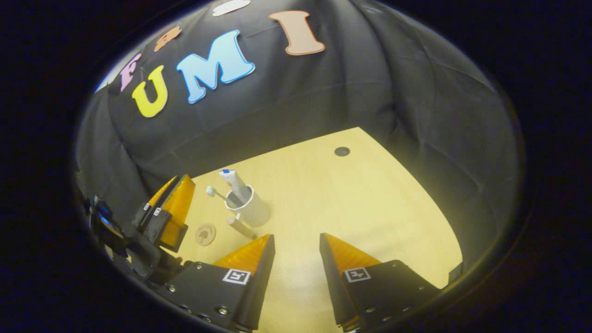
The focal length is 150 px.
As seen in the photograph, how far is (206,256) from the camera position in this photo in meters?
0.293

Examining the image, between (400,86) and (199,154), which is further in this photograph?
(199,154)

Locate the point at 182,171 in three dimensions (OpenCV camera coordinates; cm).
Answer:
(-67.7, 0.6, 69.9)

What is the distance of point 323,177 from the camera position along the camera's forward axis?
1.423ft

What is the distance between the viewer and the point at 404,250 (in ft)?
0.643

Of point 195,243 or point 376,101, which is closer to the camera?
point 195,243

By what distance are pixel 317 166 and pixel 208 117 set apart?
519 millimetres

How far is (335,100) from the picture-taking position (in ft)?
1.810

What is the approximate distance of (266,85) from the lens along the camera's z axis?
1.557 ft

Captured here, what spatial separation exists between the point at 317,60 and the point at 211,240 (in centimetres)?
79.8

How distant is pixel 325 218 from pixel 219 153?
23.09 inches

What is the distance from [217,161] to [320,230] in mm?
620

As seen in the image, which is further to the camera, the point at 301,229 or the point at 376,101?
the point at 376,101

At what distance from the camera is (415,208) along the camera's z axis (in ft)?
0.841

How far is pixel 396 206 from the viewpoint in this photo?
0.285 meters

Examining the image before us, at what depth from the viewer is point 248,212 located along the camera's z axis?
0.311m

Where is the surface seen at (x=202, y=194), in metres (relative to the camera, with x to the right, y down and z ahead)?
(-0.394, 0.111, 0.527)

